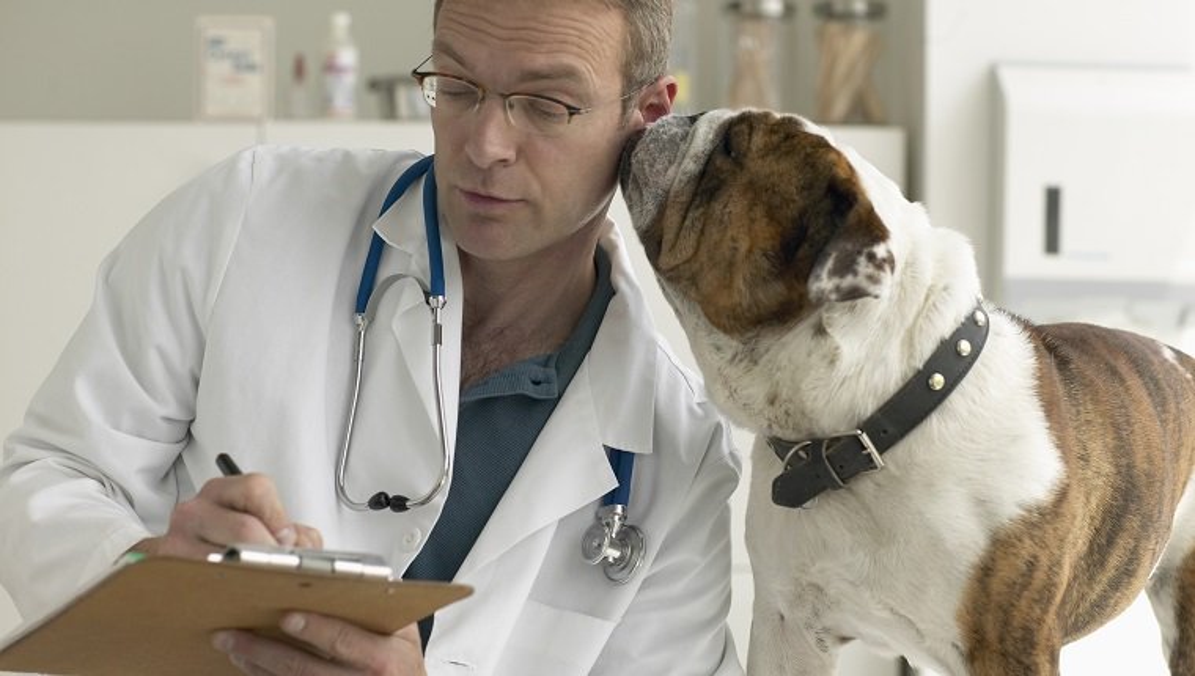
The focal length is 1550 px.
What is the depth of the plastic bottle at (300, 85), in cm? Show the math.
Edges: (301, 52), (299, 119)
True span ≈ 12.8 cm
Span in pixels = √((301 − 299)² + (119 − 52)²) = 67 px
Depth = focal length × true span / span in pixels = 1550 × 12.8 / 67 = 296.1 cm
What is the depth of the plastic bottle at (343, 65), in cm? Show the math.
Edges: (340, 10), (340, 119)
True span ≈ 20.0 cm
Span in pixels = 119 − 10 = 109 px
Depth = focal length × true span / span in pixels = 1550 × 20.0 / 109 = 284.4 cm
